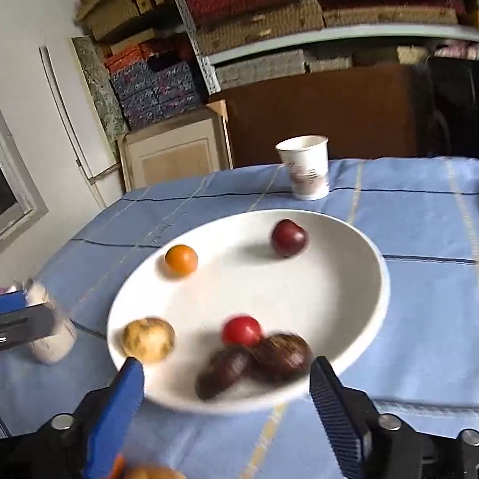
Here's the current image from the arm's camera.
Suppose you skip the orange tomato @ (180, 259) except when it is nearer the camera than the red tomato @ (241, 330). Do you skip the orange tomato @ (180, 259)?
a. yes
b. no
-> a
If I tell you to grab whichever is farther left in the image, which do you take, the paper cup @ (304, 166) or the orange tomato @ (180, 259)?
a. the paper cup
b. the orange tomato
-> b
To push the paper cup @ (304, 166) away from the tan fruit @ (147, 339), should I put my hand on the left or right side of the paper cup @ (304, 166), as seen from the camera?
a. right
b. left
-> b
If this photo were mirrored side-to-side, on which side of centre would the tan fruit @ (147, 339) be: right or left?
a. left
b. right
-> b
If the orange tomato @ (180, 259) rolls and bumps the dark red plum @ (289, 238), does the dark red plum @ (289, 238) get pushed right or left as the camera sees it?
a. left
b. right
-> b
